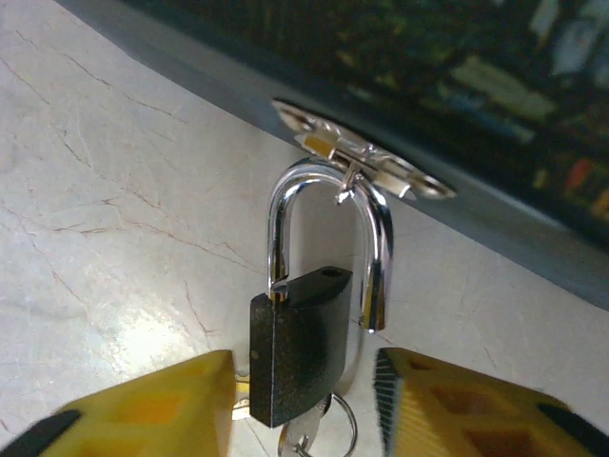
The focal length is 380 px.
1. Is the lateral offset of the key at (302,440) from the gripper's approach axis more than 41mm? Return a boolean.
false
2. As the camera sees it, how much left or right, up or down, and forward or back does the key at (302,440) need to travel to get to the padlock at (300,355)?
1mm left, 31mm up, 18mm back
